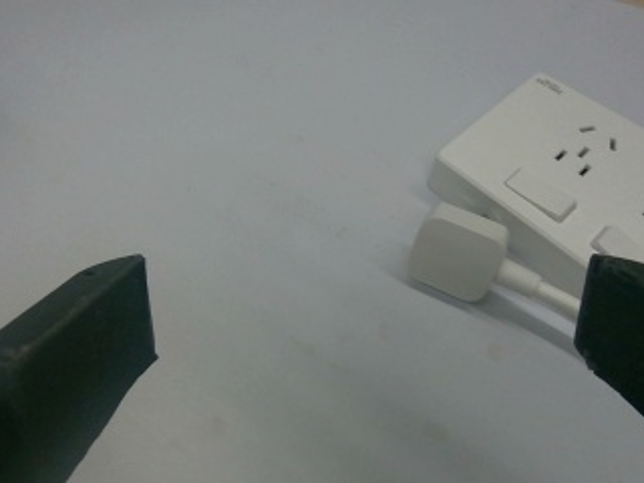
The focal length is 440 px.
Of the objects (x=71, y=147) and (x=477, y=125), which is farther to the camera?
(x=71, y=147)

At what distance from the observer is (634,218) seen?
0.188 metres

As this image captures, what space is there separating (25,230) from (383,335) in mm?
195

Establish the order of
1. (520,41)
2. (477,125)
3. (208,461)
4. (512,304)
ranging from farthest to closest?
1. (520,41)
2. (477,125)
3. (512,304)
4. (208,461)

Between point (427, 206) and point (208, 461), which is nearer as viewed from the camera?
point (208, 461)

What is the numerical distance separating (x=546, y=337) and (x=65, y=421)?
7.29 inches

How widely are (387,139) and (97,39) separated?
0.738 ft

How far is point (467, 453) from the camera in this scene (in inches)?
6.67

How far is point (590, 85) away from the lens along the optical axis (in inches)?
10.35

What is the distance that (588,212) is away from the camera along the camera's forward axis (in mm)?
191

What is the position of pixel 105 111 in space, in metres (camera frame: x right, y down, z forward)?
(-0.136, -0.082, 0.274)

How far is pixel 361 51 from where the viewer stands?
0.950 ft

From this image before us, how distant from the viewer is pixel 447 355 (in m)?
0.189

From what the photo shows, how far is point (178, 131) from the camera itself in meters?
0.262

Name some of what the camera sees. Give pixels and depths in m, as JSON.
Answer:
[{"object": "small white plug", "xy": [457, 250], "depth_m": 0.182}]

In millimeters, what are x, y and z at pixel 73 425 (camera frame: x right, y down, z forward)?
(-38, 28, 67)

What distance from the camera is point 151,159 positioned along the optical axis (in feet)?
0.826

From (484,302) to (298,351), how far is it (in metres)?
0.087
